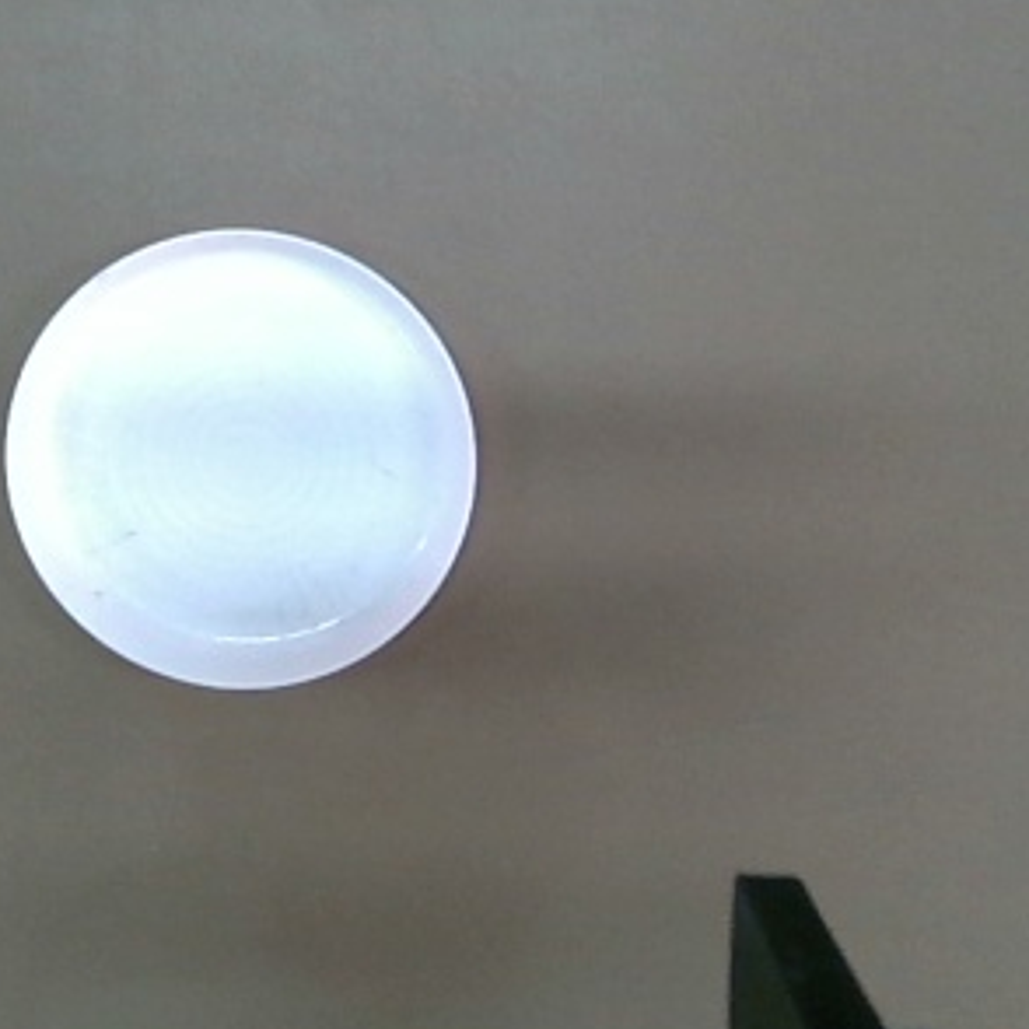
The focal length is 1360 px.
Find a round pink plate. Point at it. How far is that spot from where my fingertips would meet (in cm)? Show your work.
Where the fingertips would meet: at (346, 908), depth ≈ 16.4 cm
Round pink plate: at (239, 456), depth ≈ 54.6 cm
Ahead = object depth - fingertip depth = 54.6 - 16.4 = 38.2 cm
Right of the fingertips ≈ -6.8 cm
Down from the fingertips ≈ -4.3 cm
Straight-line distance = √(ahead² + right² + down²) = √(38.2² + (-6.8)² + (-4.3)²) = 39.0 cm
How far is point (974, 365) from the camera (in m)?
0.550
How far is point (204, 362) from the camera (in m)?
0.540
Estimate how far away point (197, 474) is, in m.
0.547
